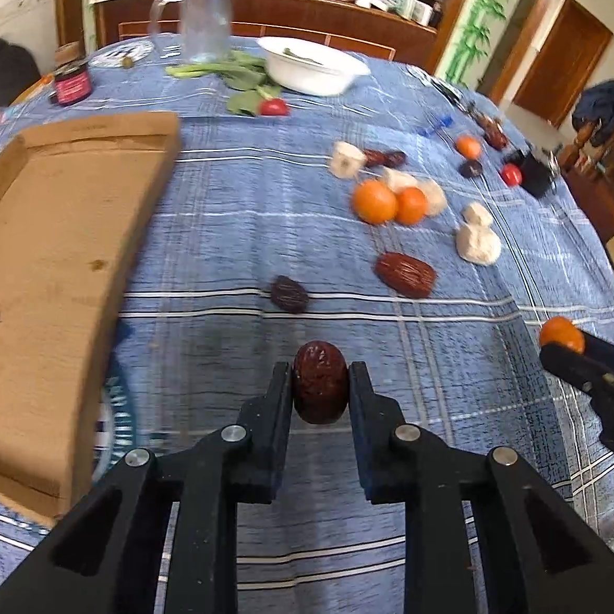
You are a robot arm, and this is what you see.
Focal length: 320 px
(1) If the photo is revealed on screen with a downward wipe, which of the large red date at [405, 275] or the red tomato at [273, 107] shows up first?
Solution: the red tomato
(2) For the slowest grab of the large red date at [405, 275], should the gripper parked at the left or right edge of the picture be used?
Solution: left
(3) If an editor dragged the two together until they overlapped, respecting occlusion by depth, which of the dark red date at [320, 380] or the large red date at [405, 275] would get covered?
Solution: the large red date
